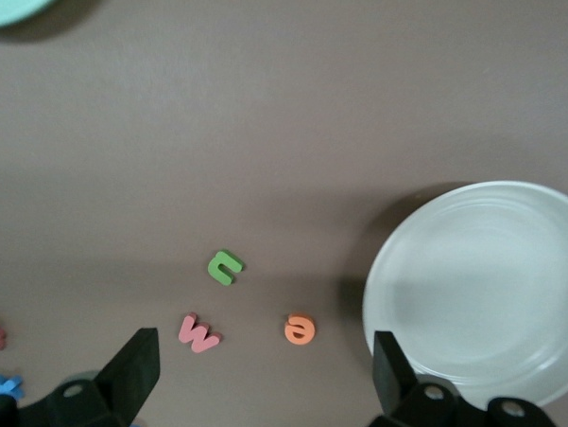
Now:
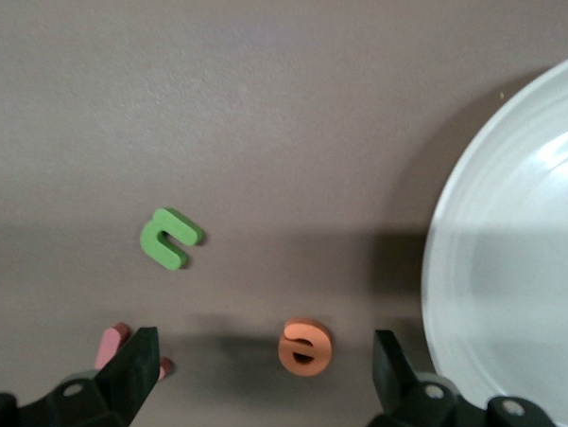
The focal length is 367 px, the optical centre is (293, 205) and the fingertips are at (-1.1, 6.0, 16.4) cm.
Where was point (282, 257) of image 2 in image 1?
[288, 279]
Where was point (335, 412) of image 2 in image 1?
[315, 363]
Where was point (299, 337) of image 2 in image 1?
[297, 324]
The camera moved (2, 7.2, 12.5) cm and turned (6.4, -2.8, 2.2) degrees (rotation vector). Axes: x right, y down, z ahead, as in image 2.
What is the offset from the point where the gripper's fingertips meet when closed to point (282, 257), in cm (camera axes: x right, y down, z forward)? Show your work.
In image 1: (288, 279)
Lens distortion: small
Corrected for the turn = (288, 279) rotated by (-6.4, 2.8, -2.2) degrees = (310, 323)
Disparity in y = 323 - 257 = 66 px
Pixels from centre = 323 - 205 = 118 px
Depth = (focal length × move down - pixels from centre × move ahead) / disparity = (367 × 7.2 - 118 × 12.5) / 66 = (2642.4 - 1475) / 66 = 1167.4 / 66 = 17.7 cm
Right of the camera = (x - centre x) × depth / focal length = (282 - 293) × 17.7 / 367 = -0.5 cm
Down from the camera = (y - centre y) × depth / focal length = (257 - 205) × 17.7 / 367 = 2.5 cm
Offset = (right, down, depth) - fingertips = (-0.5, 2.5, 17.7) - (-1.1, 6.0, 16.4) = (0.6, -3.5, 1.3) cm
Would the fingertips close on that exact spot? no
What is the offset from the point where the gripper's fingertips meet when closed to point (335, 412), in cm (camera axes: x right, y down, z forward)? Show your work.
In image 1: (315, 363)
Lens distortion: small
Corrected for the turn = (315, 363) rotated by (-6.4, 2.8, -2.2) degrees = (342, 414)
Disparity in x = 342 - 335 = 7 px, too small to triangulate
Depth by eye ≈ 18.0 cm
Right of the camera = (x - centre x) × depth / focal length = (335 - 293) × 18.0 / 367 = 2.1 cm
Down from the camera = (y - centre y) × depth / focal length = (412 - 205) × 18.0 / 367 = 10.2 cm
Offset = (right, down, depth) - fingertips = (2.1, 10.2, 18.0) - (-1.1, 6.0, 16.4) = (3.2, 4.2, 1.6) cm
Would the fingertips close on that exact spot? no
